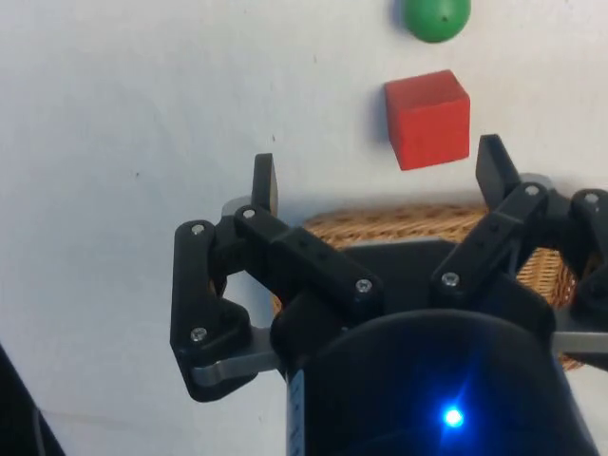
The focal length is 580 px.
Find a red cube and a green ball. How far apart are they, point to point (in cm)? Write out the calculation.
Red cube: pixel (427, 120), depth ≈ 39.8 cm
Green ball: pixel (435, 17), depth ≈ 36.4 cm
Offset in the image plane ≈ 5.7 cm
Depth offset = 39.8 - 36.4 = 3.4 cm
Straight-line distance = √(offset in the image plane² + depth offset²) = √(5.7² + 3.4²) = 6.6 cm
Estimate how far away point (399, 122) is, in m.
0.40
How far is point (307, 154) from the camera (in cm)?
46.5
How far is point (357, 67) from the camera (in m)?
0.42
